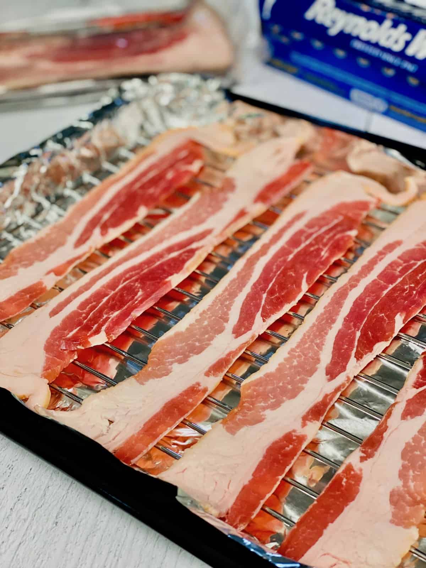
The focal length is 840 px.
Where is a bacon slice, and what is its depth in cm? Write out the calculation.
Position in the image: (227, 320)
Edge pixels: (99, 442), (367, 181)
Size in pixels = √((367 - 99)² + (442 - 181)²) = 374 px
True size ≈ 19.0 cm
Depth = focal length · true size / size in pixels = 840 · 19.0 / 374 = 42.7 cm
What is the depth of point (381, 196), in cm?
49.1
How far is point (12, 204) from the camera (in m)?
0.495
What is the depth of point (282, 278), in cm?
44.9
